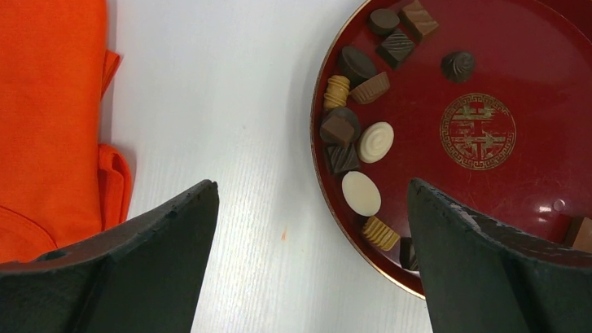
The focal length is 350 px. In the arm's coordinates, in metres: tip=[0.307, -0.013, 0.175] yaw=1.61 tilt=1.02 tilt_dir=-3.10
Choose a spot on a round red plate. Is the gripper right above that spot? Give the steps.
Round red plate: at (555, 163)
Spot straight below the gripper: (313, 189)
Gap right in the image: about 0.218 m
Gap up in the image: about 0.020 m
Image right, in the arm's axes = (cos(yaw), sin(yaw)) = (cos(1.61), sin(1.61)) = (-0.039, 0.999)
Image up, in the arm's axes = (-sin(yaw), cos(yaw)) = (-0.999, -0.039)
Move = gap right * image right + gap up * image up = 0.218 * (-0.039, 0.999) + 0.020 * (-0.999, -0.039) = (-0.028, 0.217) m
New position = tip + move = (0.307, -0.013) + (-0.028, 0.217) = (0.279, 0.204) m
Length of the move = sqrt((-0.028)^2 + 0.217^2) = 0.219 m
Lined up (within 0.02 m)? 0.219 >= 0.02, so no
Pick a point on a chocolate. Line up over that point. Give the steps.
Chocolate: at (395, 49)
Spot straight below the gripper: (313, 189)
Gap right in the image: about 0.073 m
Gap up in the image: about 0.121 m
Image right, in the arm's axes = (cos(yaw), sin(yaw)) = (cos(1.61), sin(1.61)) = (-0.039, 0.999)
Image up, in the arm's axes = (-sin(yaw), cos(yaw)) = (-0.999, -0.039)
Move = gap right * image right + gap up * image up = 0.073 * (-0.039, 0.999) + 0.121 * (-0.999, -0.039) = (-0.124, 0.068) m
New position = tip + move = (0.307, -0.013) + (-0.124, 0.068) = (0.183, 0.055) m
Length of the move = sqrt((-0.124)^2 + 0.068^2) = 0.141 m
Already lined up (within 0.02 m)? 0.141 >= 0.02, so no
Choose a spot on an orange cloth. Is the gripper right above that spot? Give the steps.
Orange cloth: at (47, 181)
Spot straight below the gripper: (313, 189)
Gap right in the image: about -0.221 m
Gap up in the image: about 0.007 m
Image right, in the arm's axes = (cos(yaw), sin(yaw)) = (cos(1.61), sin(1.61)) = (-0.039, 0.999)
Image up, in the arm's axes = (-sin(yaw), cos(yaw)) = (-0.999, -0.039)
Move = gap right * image right + gap up * image up = -0.221 * (-0.039, 0.999) + 0.007 * (-0.999, -0.039) = (0.002, -0.221) m
New position = tip + move = (0.307, -0.013) + (0.002, -0.221) = (0.309, -0.234) m
Length of the move = sqrt(0.002^2 + (-0.221)^2) = 0.221 m
Lined up (within 0.02 m)? 0.221 >= 0.02, so no
